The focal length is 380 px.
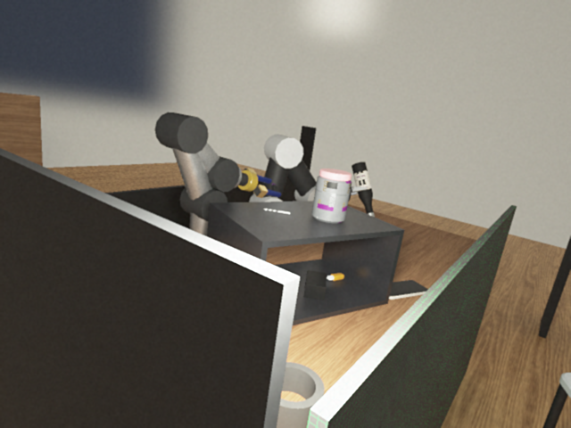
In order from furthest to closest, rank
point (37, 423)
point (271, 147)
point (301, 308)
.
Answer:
1. point (271, 147)
2. point (301, 308)
3. point (37, 423)

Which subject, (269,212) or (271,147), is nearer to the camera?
(269,212)

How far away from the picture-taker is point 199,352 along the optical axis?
0.351 m

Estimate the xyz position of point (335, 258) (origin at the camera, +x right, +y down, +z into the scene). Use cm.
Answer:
(15.3, 13.4, 115.4)

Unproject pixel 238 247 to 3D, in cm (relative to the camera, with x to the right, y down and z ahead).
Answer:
(-10.1, 7.2, 82.0)

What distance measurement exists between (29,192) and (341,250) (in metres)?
0.810

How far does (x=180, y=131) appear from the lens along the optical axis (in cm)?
90.3

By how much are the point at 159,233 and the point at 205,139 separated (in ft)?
2.107

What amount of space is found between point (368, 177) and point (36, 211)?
1.257m

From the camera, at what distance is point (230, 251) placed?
0.325m

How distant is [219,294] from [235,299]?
1.8 cm

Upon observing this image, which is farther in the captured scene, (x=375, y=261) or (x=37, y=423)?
(x=375, y=261)

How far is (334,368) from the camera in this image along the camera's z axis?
2.356 feet

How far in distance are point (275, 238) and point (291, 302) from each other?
46.6 centimetres

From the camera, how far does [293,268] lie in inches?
43.70

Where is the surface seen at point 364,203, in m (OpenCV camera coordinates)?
(0.325, -0.042, 1.566)

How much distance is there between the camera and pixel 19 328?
631mm

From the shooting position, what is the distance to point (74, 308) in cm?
49.5

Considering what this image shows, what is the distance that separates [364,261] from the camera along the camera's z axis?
105.2 cm

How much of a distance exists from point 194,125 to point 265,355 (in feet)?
2.415

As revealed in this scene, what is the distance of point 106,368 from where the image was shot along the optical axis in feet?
1.525

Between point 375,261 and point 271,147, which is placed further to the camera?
point 271,147

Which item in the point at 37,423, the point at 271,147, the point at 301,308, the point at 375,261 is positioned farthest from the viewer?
the point at 271,147
